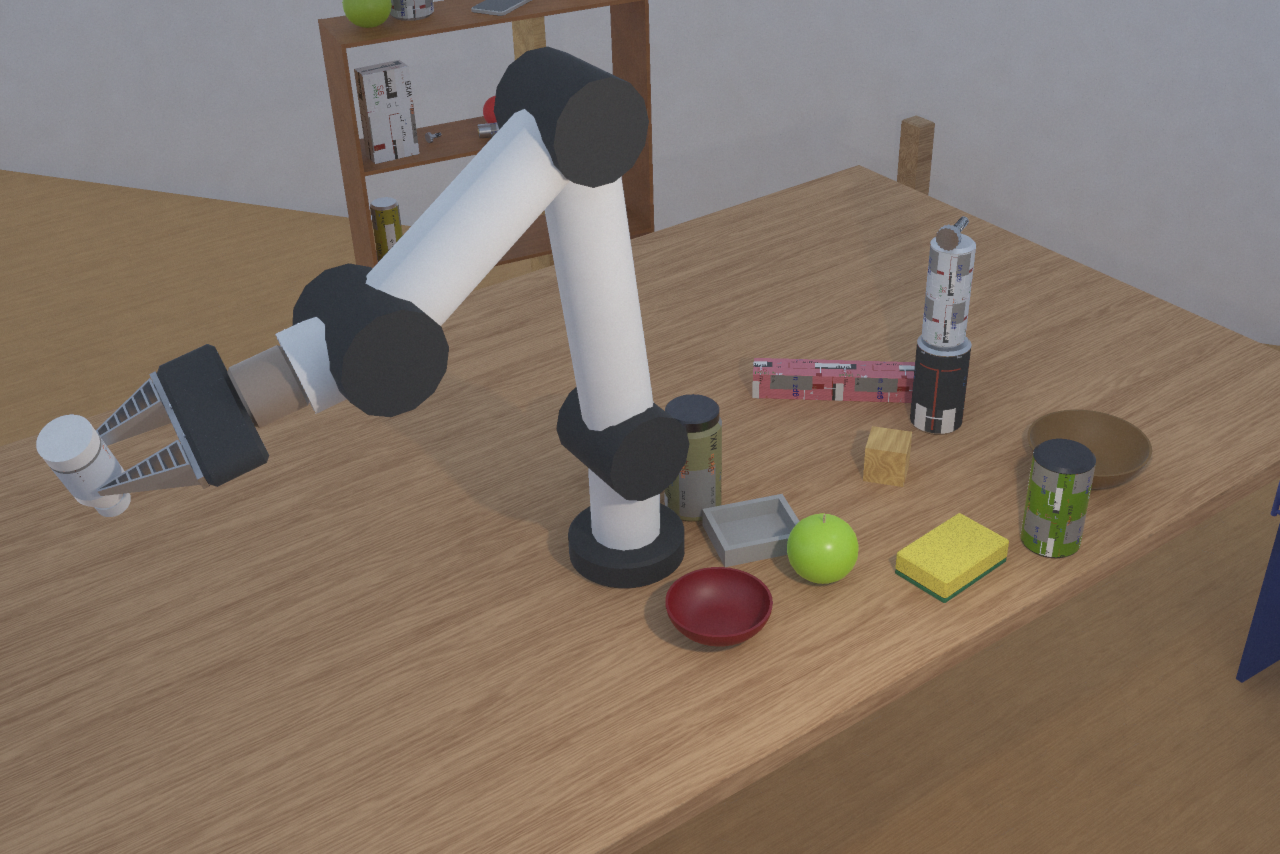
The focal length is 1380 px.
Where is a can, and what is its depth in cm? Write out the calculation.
Pixel: (939, 387)
Edge pixels: (913, 382), (965, 387)
Size in pixels = sqrt((965 - 913)^2 + (387 - 382)^2) = 52 px
Actual size: about 6.5 cm
Distance from the camera = focal length * actual size / size in pixels = 1380 * 6.5 / 52 = 172.5 cm
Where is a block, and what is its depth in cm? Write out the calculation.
Pixel: (887, 456)
Edge pixels: (883, 483), (890, 429)
Size in pixels = sqrt((890 - 883)^2 + (483 - 429)^2) = 54 px
Actual size: about 6.5 cm
Distance from the camera = focal length * actual size / size in pixels = 1380 * 6.5 / 54 = 166.1 cm
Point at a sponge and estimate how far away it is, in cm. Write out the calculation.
Pixel: (951, 557)
Edge pixels: (933, 529), (970, 585)
Size in pixels = sqrt((970 - 933)^2 + (585 - 529)^2) = 67 px
Actual size: about 7.7 cm
Distance from the camera = focal length * actual size / size in pixels = 1380 * 7.7 / 67 = 158.6 cm
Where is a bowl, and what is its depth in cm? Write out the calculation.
Pixel: (719, 605)
Edge pixels: (666, 606), (771, 606)
Size in pixels = 771 - 666 = 105 px
Actual size: about 11.1 cm
Distance from the camera = focal length * actual size / size in pixels = 1380 * 11.1 / 105 = 145.9 cm
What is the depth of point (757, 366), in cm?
183.1
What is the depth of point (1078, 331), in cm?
196.1
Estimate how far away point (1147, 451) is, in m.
1.64
